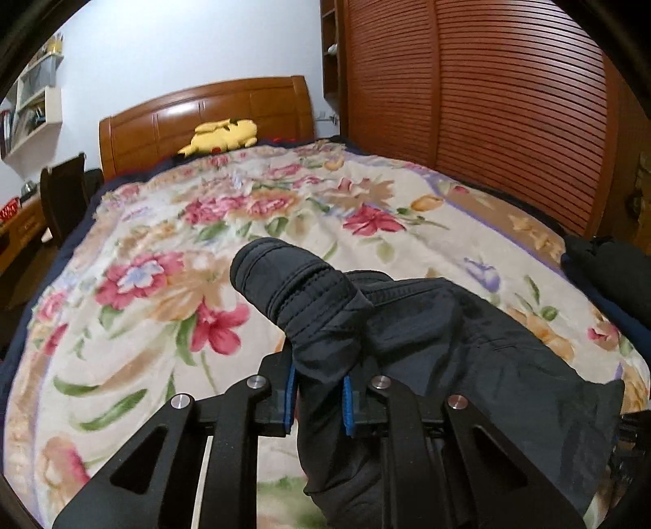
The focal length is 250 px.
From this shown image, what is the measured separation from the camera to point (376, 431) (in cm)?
6.8

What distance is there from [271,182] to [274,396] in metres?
0.793

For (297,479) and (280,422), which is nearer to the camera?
(280,422)

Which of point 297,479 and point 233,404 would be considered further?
point 297,479

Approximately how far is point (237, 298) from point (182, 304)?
9.1 centimetres

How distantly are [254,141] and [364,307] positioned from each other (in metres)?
1.357

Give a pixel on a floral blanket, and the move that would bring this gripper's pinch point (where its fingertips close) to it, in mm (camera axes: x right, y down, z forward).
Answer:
(162, 285), offset (-273, -17, 250)

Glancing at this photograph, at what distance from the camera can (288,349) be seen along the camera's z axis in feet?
0.343

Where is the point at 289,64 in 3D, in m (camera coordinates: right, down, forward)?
(-0.195, -1.389, 1.235)

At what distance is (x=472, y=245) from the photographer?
42.4cm

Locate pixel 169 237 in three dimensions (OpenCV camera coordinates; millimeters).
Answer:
(-362, -91, 530)

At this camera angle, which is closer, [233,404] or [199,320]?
[233,404]

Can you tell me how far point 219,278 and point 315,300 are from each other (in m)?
0.332

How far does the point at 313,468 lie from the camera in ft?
0.372

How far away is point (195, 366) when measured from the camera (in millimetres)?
261

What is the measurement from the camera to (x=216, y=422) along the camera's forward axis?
60 mm

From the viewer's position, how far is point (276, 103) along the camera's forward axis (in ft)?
4.315

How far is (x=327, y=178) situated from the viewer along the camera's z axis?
769mm

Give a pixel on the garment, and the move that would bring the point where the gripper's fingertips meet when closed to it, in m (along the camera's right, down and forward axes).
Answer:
(284, 280), offset (-0.014, -0.032, -0.025)
